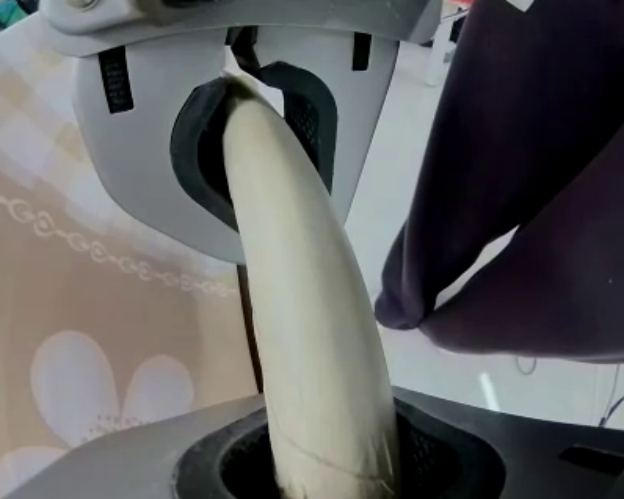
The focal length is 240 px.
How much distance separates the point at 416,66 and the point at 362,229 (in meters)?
1.127

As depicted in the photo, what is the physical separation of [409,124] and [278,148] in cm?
120.2

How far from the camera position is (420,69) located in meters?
1.134

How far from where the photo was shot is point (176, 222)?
0.083 metres

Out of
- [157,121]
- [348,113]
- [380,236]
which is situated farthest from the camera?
[380,236]

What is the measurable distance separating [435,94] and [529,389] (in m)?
1.447

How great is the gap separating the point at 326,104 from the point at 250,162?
34 millimetres

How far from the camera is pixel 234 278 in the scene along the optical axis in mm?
389

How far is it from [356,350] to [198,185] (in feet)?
0.246

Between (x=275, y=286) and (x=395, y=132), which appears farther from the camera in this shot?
(x=395, y=132)

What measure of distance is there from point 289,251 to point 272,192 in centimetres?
2.0

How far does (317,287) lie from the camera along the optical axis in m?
0.063

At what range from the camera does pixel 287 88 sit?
0.070 metres

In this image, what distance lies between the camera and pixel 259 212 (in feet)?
0.240

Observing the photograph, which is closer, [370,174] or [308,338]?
[308,338]

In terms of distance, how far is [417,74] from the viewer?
3.708ft

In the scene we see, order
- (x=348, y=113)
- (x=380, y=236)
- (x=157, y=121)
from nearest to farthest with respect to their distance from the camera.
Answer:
(x=157, y=121)
(x=348, y=113)
(x=380, y=236)

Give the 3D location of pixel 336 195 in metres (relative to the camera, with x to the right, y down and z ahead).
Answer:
(0.011, -0.025, 0.108)

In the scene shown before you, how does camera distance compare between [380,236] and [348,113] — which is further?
[380,236]

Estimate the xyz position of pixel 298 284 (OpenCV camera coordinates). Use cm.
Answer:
(-0.4, 1.0, 6.4)

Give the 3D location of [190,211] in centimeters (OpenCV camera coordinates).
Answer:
(-4.5, -1.5, 8.4)

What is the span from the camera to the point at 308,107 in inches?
3.13

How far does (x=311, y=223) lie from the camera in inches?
2.82
